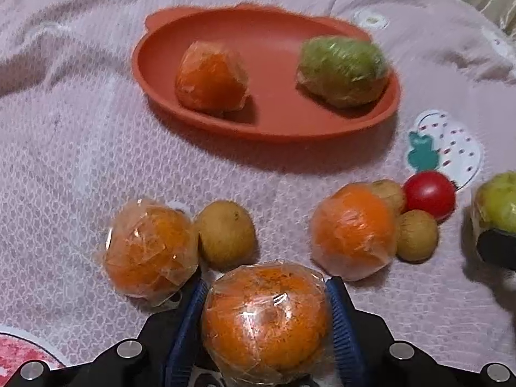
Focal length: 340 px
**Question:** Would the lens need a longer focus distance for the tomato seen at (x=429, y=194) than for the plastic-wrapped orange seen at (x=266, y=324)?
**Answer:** yes

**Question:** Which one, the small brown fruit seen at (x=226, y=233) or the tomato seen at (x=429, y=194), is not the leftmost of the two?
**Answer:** the tomato

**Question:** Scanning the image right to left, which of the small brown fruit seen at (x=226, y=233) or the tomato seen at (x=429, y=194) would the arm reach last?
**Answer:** the small brown fruit

